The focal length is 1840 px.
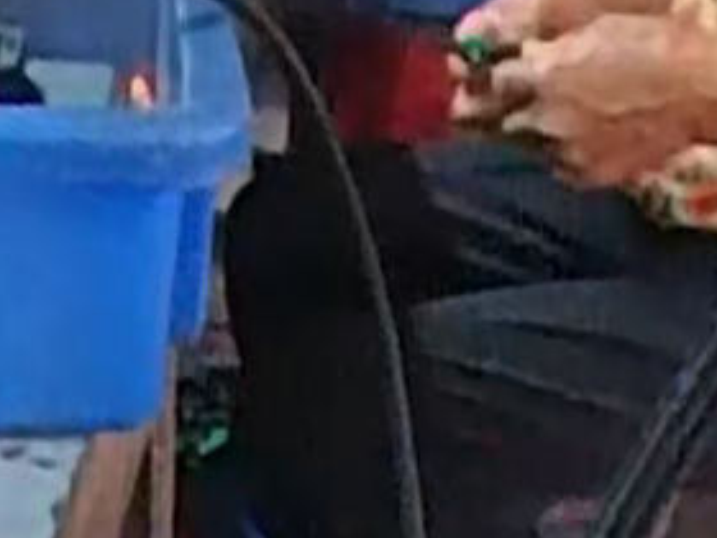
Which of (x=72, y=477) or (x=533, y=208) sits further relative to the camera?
(x=533, y=208)

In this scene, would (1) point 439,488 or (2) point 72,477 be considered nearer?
(2) point 72,477

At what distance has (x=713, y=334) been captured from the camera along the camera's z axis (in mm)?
983

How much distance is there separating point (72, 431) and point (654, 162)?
0.681 m

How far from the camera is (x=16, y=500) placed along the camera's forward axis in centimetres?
38.2

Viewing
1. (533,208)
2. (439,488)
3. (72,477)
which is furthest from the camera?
(533,208)

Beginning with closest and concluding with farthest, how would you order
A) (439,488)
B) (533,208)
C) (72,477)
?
(72,477), (439,488), (533,208)

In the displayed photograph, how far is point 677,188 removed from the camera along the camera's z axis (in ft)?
3.499

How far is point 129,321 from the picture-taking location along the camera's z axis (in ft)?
1.289

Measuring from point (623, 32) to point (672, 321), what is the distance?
6.78 inches

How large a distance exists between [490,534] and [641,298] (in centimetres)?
17.1

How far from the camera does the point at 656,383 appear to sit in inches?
38.94

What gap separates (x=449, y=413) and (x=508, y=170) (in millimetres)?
257

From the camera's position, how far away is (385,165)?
123.2 centimetres

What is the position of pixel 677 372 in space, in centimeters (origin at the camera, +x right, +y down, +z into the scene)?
(16.8, 5.5, 98.3)

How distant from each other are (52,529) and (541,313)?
2.076 feet

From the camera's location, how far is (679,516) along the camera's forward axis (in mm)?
1046

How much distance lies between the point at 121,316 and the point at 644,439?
0.662 m

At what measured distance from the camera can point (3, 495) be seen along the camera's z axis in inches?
15.13

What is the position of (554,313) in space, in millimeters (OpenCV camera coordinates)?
(104, 24, 986)

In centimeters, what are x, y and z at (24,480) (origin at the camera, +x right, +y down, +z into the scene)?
(-7.2, 4.6, 39.2)

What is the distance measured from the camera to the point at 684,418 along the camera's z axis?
998mm
